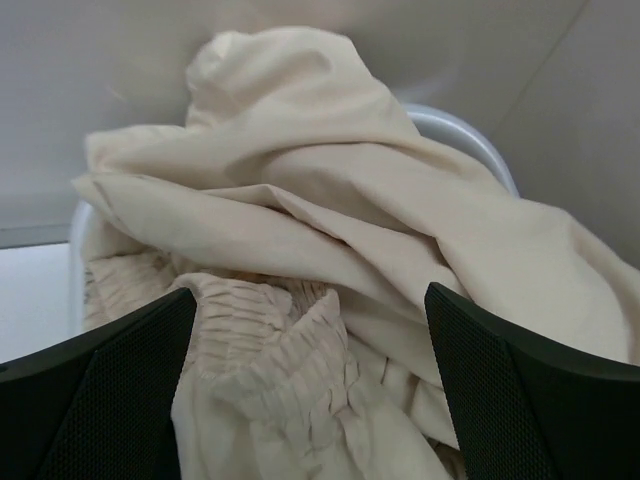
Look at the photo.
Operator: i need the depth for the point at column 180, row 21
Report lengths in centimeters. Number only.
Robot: 24.9
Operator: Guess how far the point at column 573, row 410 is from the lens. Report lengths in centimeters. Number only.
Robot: 6.0
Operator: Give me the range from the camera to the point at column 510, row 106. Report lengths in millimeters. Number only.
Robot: 354
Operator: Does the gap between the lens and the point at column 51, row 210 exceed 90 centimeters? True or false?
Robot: False.
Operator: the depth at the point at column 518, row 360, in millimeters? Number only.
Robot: 78
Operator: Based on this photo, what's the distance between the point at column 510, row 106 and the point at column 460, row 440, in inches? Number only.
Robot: 13.0
